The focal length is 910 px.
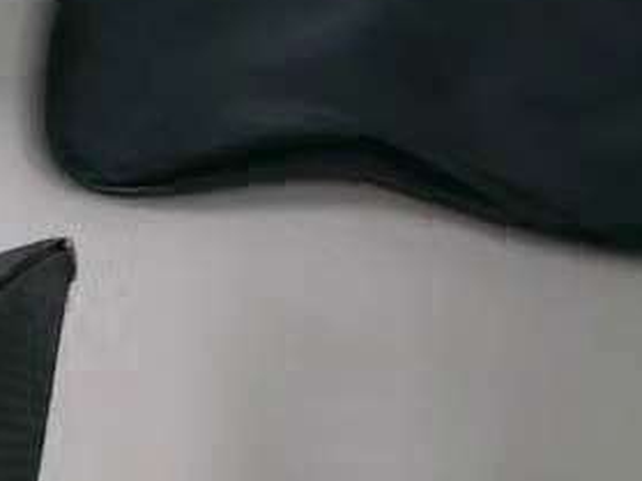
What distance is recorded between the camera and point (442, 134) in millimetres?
225

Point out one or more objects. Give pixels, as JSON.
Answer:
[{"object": "case", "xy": [539, 49]}]

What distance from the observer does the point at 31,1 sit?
28.2 centimetres

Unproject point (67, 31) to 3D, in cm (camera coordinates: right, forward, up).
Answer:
(-7.7, 27.1, 6.4)

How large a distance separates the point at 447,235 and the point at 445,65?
0.06m

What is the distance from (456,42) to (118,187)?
99 mm

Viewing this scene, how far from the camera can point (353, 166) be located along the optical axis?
22.0 centimetres

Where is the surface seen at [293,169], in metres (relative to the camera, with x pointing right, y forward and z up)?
(-0.007, 0.222, 0.018)

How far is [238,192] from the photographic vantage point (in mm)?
224

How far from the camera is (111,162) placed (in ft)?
0.76

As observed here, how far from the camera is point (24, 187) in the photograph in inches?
9.09

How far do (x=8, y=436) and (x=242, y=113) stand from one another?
165 mm

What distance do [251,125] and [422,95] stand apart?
4.5cm

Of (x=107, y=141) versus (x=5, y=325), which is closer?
(x=5, y=325)

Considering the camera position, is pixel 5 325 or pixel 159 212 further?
pixel 159 212

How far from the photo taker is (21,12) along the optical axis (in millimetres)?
279

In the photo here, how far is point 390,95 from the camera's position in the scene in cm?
23.5
